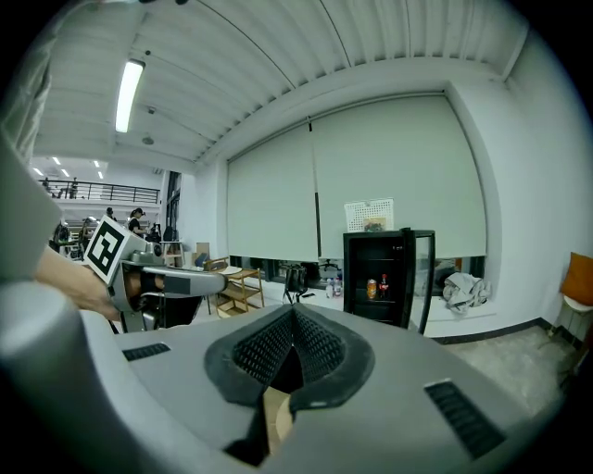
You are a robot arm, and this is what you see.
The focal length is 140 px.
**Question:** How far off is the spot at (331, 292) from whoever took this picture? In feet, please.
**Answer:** 4.5 feet.

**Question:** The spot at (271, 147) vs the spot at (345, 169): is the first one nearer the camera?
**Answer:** Nope.

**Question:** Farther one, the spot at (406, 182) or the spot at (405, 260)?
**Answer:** The spot at (406, 182).

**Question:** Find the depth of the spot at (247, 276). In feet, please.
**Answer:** 4.4 feet.

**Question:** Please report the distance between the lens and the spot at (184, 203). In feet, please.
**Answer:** 10.3 feet.

